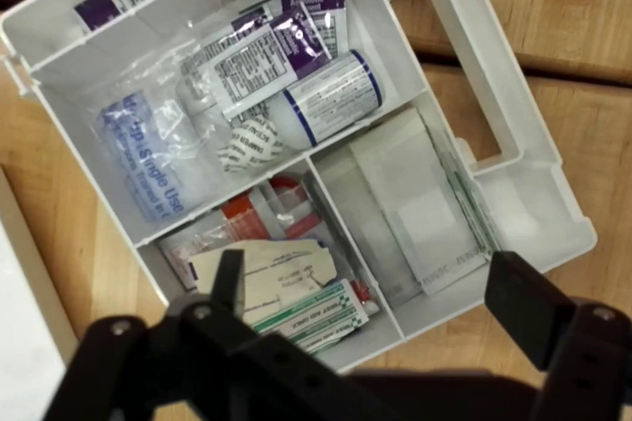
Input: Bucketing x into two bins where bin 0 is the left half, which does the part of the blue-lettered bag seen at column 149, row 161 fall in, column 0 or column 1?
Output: Column 0.
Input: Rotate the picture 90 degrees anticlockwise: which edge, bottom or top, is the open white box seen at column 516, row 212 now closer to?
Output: Top.
